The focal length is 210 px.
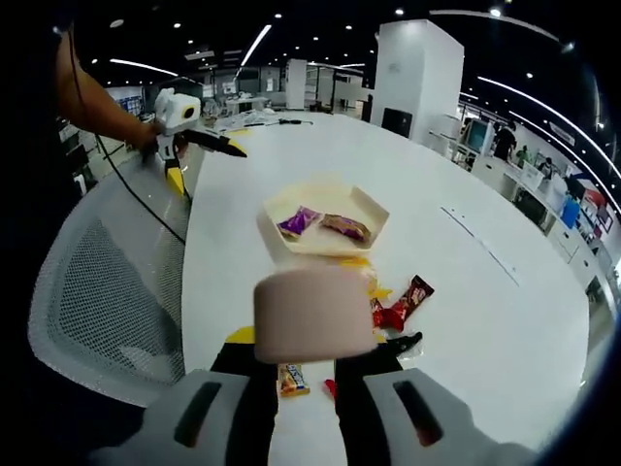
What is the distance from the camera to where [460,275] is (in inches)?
10.94

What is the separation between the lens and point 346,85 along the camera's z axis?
5420mm

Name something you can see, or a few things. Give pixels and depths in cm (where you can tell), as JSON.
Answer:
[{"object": "broad white counter", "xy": [485, 320]}, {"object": "loose snack wrappers", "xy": [403, 303], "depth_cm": 22.8}]

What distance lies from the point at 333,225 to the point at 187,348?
277mm

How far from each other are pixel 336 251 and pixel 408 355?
0.166m

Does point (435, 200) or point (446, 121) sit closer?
point (435, 200)

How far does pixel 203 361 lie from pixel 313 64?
767.7 centimetres

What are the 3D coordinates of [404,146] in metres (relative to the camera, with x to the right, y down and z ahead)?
(0.516, -0.478, 0.940)

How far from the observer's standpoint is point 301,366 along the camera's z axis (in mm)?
178

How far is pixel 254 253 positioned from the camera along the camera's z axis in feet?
0.972

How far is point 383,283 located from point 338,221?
4.94 inches

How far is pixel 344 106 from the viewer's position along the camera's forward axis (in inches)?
229.72

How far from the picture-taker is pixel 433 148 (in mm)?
2562

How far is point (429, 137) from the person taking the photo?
7.965ft

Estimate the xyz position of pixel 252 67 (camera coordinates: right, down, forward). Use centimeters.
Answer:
(-182.9, -556.3, 493.0)

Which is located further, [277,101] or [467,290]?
[277,101]

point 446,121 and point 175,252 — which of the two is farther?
point 446,121

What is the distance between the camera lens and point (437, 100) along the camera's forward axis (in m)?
2.055
